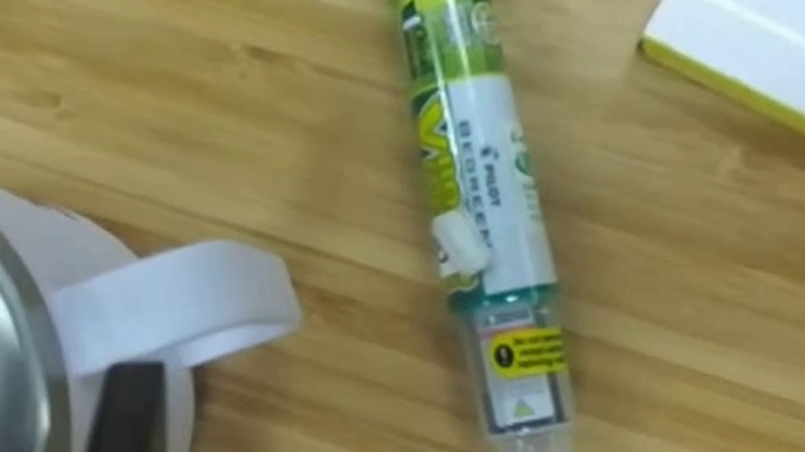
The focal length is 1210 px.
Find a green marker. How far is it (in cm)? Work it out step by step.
Pixel: (492, 253)
Opposite edges: (421, 156), (521, 134)
Size in the image = sqrt((521 - 421)^2 + (156 - 134)^2) = 102 px
Physical size ≈ 2.0 cm
Depth = focal length * physical size / size in the image = 1210 * 2.0 / 102 = 23.7 cm
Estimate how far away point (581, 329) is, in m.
0.252
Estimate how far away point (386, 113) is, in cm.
26.3
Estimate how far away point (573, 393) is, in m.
0.250
